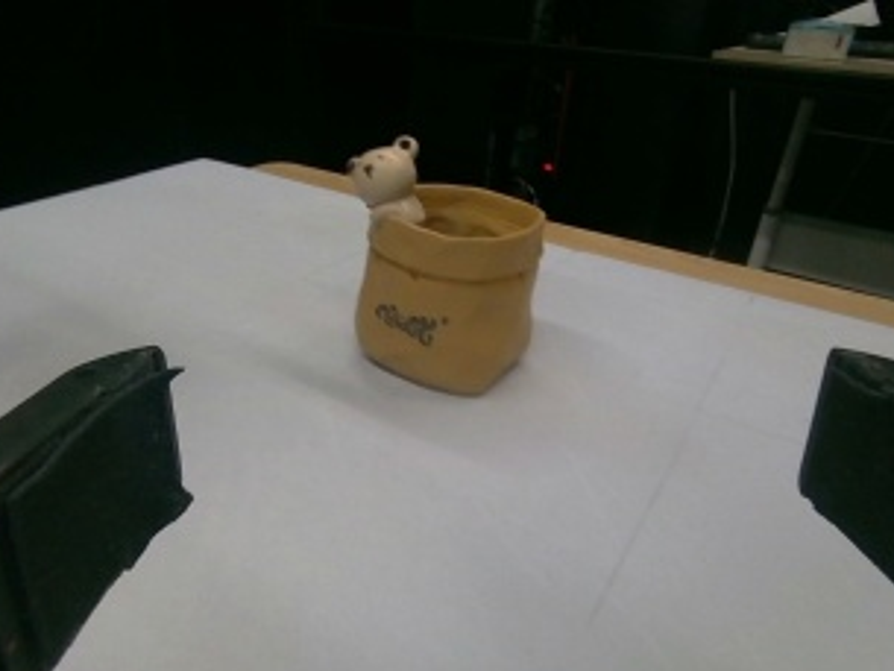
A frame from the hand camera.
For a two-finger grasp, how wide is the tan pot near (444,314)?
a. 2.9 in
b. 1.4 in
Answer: a
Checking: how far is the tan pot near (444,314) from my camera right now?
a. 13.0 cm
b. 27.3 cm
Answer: b
